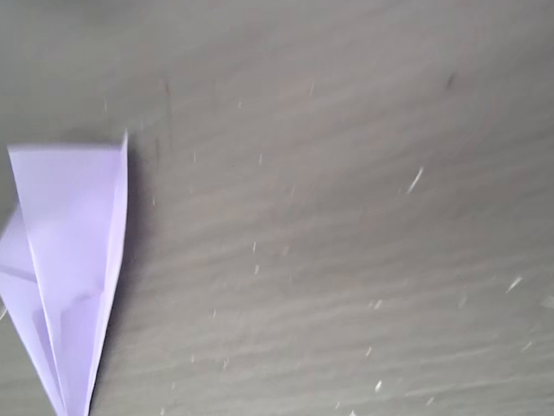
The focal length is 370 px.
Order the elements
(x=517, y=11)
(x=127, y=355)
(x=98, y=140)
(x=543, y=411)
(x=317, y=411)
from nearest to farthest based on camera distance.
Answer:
1. (x=543, y=411)
2. (x=317, y=411)
3. (x=517, y=11)
4. (x=127, y=355)
5. (x=98, y=140)

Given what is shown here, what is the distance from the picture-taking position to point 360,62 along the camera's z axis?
25.3 cm

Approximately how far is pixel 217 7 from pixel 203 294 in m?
0.214

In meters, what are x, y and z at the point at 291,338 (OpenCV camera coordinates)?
(0.009, 0.075, 0.221)

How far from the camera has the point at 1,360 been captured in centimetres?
29.5

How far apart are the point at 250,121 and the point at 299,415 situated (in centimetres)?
18.4

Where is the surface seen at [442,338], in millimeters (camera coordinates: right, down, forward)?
(88, 66, 194)

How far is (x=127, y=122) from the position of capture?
1.024ft

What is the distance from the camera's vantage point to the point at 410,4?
0.252 meters

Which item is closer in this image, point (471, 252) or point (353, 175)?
point (471, 252)

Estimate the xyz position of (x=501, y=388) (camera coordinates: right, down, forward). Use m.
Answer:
(0.112, 0.085, 0.180)

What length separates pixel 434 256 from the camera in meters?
0.206

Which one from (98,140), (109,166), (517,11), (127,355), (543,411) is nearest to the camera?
(543,411)

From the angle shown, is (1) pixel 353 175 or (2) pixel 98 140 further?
(2) pixel 98 140

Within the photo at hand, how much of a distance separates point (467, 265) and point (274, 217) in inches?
4.59

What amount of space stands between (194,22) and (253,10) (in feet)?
0.174

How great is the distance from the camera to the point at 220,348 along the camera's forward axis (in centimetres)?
23.5

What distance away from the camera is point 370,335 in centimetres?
20.7

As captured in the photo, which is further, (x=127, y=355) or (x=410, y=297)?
(x=127, y=355)

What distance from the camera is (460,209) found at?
0.208 meters

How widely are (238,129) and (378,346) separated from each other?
0.166 metres

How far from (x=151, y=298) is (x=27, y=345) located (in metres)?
0.119

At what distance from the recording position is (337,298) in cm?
21.8
